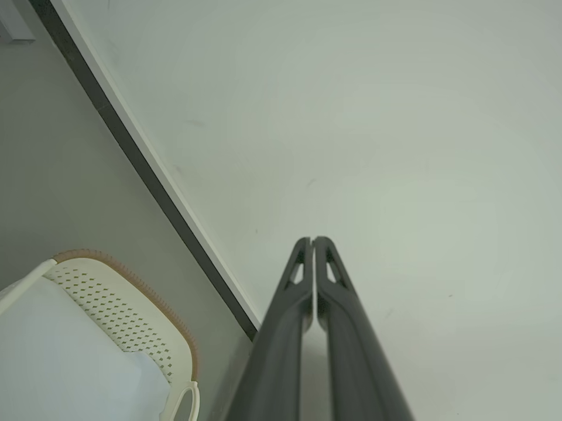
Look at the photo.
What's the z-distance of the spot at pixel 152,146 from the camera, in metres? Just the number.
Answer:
0.670
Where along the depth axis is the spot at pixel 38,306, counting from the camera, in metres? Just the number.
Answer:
0.386
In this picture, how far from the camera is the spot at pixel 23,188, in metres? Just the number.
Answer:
0.476
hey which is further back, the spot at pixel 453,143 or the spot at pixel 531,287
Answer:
spot at pixel 531,287
